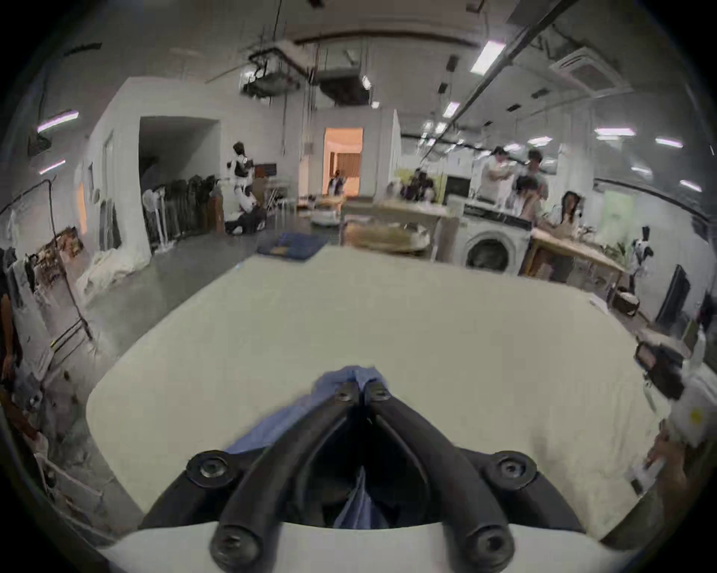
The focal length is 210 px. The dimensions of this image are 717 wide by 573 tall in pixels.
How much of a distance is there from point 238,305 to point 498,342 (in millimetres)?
730

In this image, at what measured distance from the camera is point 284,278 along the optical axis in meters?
0.699

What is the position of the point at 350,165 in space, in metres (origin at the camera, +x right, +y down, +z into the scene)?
(-0.257, -3.511, 5.504)

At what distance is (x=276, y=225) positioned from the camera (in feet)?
12.506

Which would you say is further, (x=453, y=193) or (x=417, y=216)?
(x=453, y=193)

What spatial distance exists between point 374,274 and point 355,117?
20.137 ft

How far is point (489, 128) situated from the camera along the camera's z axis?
5.642m

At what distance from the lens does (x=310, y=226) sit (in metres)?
3.814

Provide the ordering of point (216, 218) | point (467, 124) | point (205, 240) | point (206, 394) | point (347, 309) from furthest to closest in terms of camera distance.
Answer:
1. point (467, 124)
2. point (216, 218)
3. point (205, 240)
4. point (347, 309)
5. point (206, 394)

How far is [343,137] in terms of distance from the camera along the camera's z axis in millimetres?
5107

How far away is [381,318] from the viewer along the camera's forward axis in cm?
55.5

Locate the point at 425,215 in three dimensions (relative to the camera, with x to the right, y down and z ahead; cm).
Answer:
(46.1, -50.1, 138.4)

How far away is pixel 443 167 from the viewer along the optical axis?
6632mm

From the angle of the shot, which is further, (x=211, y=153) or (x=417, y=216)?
(x=211, y=153)

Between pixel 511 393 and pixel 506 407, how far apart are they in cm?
4.4

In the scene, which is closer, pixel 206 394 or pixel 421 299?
pixel 206 394

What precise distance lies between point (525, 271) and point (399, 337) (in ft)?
5.018

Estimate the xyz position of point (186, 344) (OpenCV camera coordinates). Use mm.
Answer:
(-414, 137, 390)

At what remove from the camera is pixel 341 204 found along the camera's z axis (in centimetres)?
143.2

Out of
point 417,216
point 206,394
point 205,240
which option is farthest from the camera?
point 205,240

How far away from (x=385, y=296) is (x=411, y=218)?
99.2cm

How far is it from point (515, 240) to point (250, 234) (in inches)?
143.05

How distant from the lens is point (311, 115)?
183.67 inches
